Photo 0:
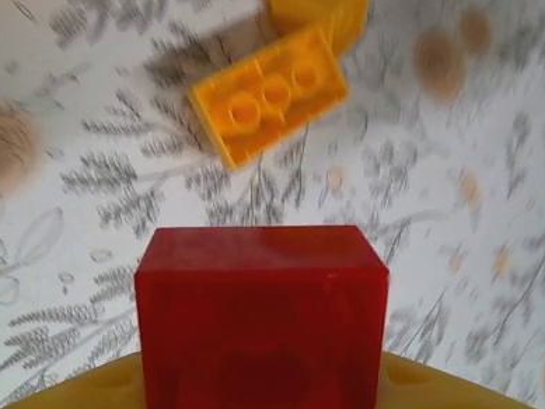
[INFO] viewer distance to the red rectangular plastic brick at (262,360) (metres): 0.073
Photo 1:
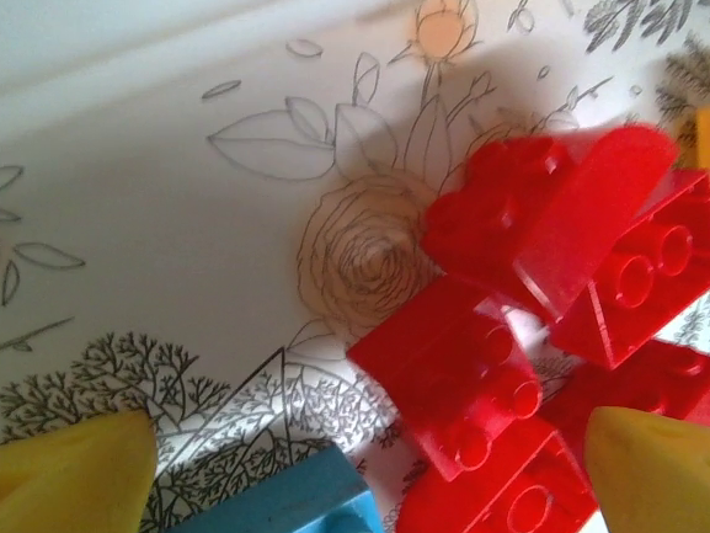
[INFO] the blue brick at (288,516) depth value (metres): 0.093
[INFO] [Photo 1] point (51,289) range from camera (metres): 0.085
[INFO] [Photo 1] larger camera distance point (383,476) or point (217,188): point (383,476)
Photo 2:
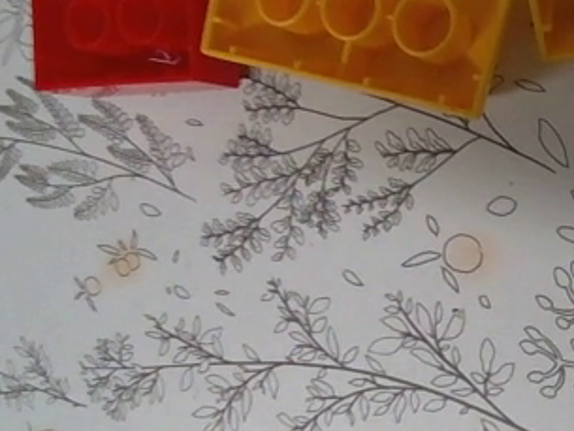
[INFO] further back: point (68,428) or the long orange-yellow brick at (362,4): point (68,428)
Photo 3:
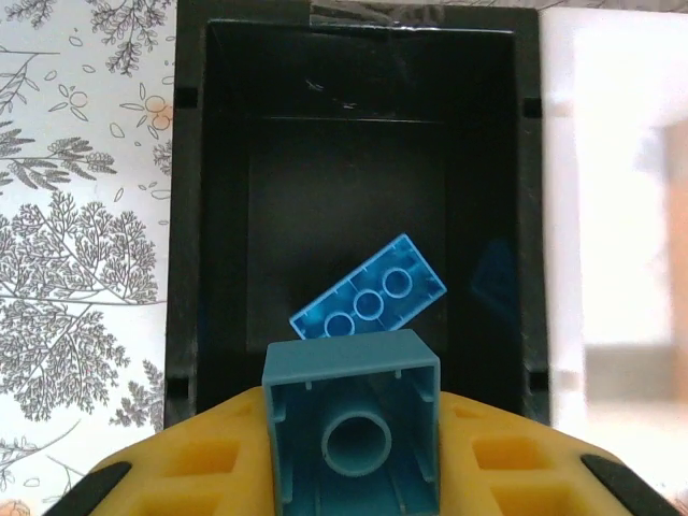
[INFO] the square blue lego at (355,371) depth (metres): 0.075
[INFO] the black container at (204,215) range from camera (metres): 0.132
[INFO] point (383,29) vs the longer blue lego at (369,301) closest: point (383,29)
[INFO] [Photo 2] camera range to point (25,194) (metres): 0.225
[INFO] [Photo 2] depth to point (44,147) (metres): 0.220
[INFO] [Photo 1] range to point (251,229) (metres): 0.097
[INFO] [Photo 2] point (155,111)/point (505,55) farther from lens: point (155,111)
